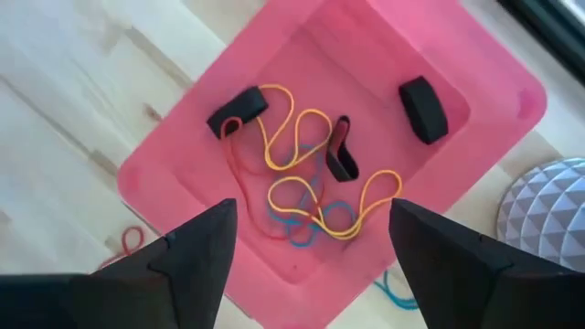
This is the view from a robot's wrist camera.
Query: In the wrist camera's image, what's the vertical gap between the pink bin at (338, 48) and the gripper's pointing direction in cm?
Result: 5.9 centimeters up
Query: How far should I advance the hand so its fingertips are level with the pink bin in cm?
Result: approximately 18.7 centimeters
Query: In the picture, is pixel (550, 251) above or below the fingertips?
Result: below
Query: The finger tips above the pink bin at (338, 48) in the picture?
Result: no
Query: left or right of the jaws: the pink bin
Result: right
